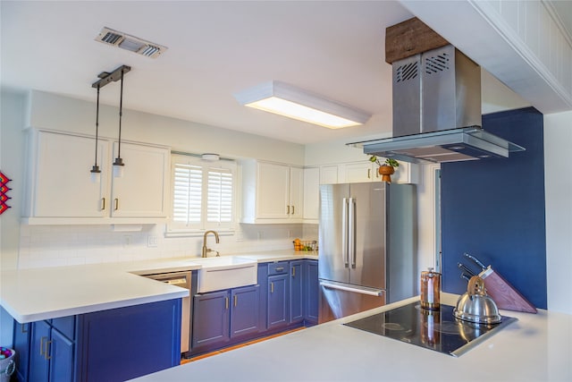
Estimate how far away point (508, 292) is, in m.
2.10
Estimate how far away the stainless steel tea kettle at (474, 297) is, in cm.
187.1
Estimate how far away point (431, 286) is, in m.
2.10
